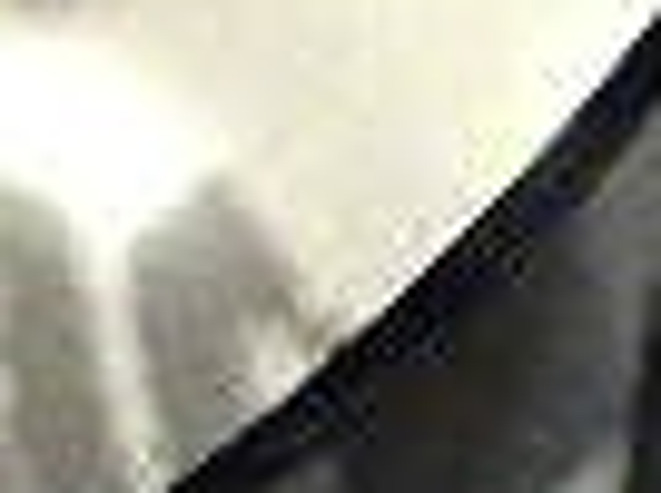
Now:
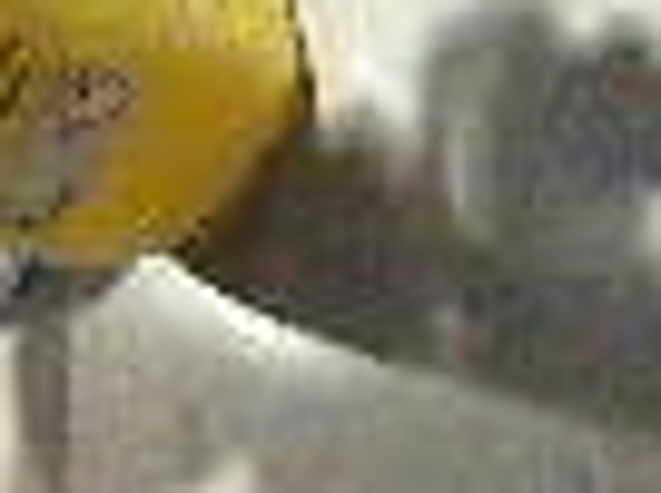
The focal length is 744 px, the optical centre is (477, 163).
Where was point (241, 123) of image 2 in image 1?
out of view
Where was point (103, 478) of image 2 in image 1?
out of view
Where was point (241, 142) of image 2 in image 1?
out of view
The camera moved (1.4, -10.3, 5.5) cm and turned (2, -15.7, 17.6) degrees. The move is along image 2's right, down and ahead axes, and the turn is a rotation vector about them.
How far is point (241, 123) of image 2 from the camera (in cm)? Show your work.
Match in image 1: out of view, so can't triangulate
Depth by eye: about 10.2 cm
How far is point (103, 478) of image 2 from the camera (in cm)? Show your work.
Match in image 1: out of view, so can't triangulate
Depth by eye: about 11.1 cm
